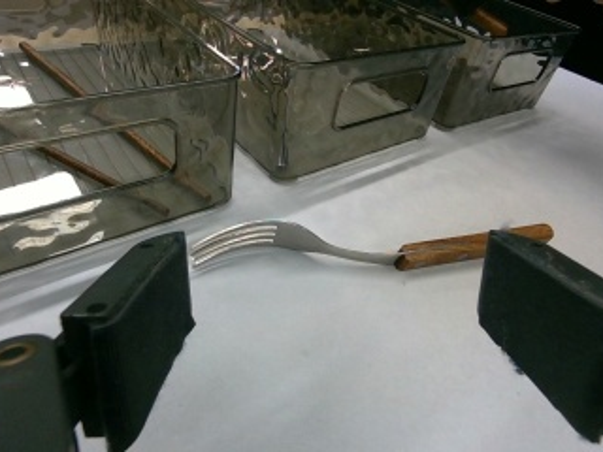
distance camera to point (98, 383) = 2.5 inches.
nearer the camera, point (306, 245) or point (496, 95) = Point (306, 245).
nearer of point (251, 29) and point (577, 247) = Point (577, 247).
distance camera to point (166, 136) = 10.8 inches.
viewer distance to point (110, 368) = 2.5 inches.
point (306, 245) ↔ point (98, 383) distance = 6.0 inches.
direct distance point (251, 29)–point (166, 136) = 9.8 inches.
point (110, 368) distance from point (496, 95) = 14.8 inches.
